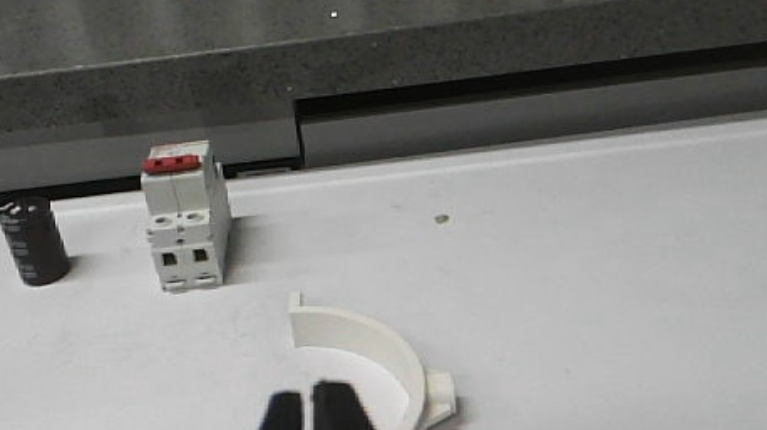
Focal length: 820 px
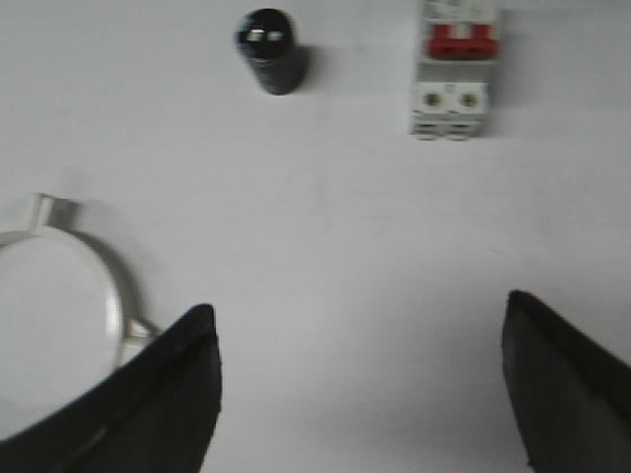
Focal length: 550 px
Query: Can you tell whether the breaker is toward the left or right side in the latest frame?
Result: right
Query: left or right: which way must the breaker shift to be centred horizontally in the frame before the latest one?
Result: right
